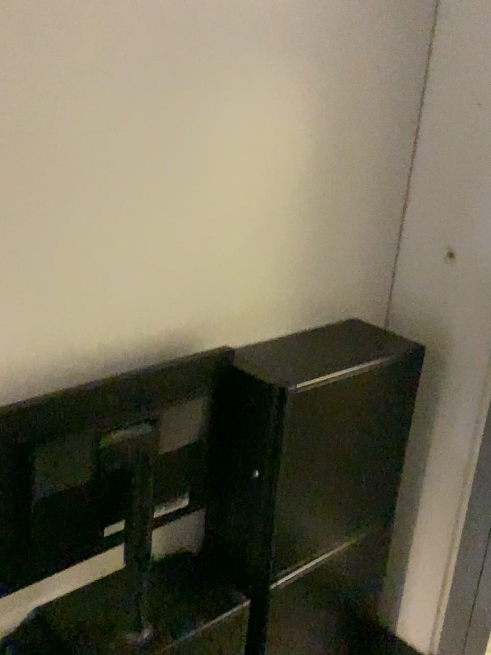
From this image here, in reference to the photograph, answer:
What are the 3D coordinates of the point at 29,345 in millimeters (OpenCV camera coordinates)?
(-369, 31, 1393)

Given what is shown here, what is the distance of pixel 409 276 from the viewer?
2.02 metres

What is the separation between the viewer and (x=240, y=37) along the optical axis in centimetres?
149

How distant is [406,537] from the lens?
2188 mm

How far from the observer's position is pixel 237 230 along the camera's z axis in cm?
164

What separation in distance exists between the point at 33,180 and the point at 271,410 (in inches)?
25.2

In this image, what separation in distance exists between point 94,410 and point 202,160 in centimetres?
50

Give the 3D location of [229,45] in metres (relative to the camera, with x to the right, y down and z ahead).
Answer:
(-0.03, -0.51, 1.48)

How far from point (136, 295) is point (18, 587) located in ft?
2.04

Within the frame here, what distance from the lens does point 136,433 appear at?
1.46 m

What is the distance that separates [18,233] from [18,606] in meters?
0.76

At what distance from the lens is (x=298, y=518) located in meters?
1.74

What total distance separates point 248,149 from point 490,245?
2.04ft

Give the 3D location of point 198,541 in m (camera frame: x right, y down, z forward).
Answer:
(-0.10, 0.46, 1.74)

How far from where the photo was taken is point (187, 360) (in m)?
1.65

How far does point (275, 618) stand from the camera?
1813 mm

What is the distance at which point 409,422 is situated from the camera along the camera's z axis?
2094mm
